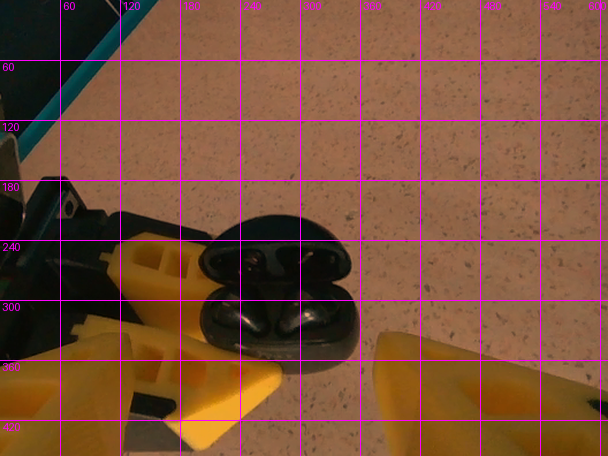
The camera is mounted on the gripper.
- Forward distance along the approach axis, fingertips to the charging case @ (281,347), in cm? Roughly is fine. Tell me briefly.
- 3 centimeters.
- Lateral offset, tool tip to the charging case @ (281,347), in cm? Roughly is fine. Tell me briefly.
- Close to 1 centimeter right.
